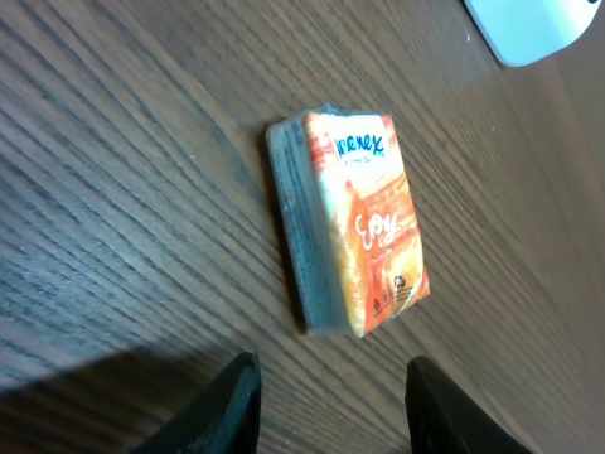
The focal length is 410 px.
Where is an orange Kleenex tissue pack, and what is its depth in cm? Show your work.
Position in the image: (334, 150)
Edge pixels: (324, 106), (374, 329)
Apparent span = sqrt((374 - 324)**2 + (329 - 106)**2) = 229 px
Real span ~ 7.4 cm
Depth = focal length * real span / apparent span = 410 * 7.4 / 229 = 13.2 cm
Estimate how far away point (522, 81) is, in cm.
35.6
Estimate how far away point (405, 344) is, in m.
0.194
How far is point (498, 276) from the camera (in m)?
0.277
